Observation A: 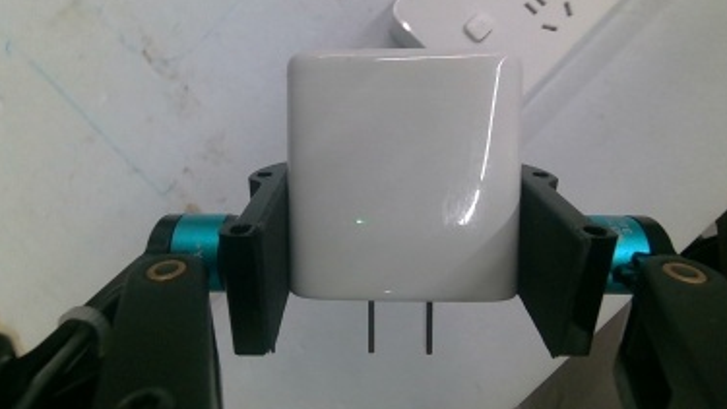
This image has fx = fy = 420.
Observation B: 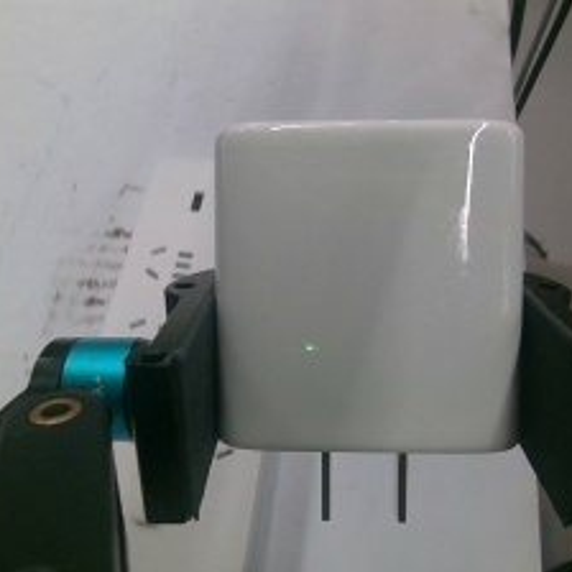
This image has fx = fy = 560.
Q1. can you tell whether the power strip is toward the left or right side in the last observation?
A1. left

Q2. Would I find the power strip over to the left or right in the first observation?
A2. right

